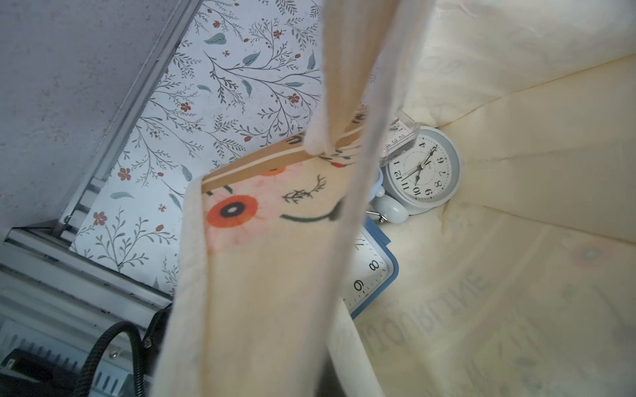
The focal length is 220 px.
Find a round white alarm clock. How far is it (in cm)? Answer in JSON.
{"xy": [422, 174], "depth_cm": 28.3}
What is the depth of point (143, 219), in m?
0.30
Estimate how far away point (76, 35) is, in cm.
27.5
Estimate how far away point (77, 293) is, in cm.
28.7
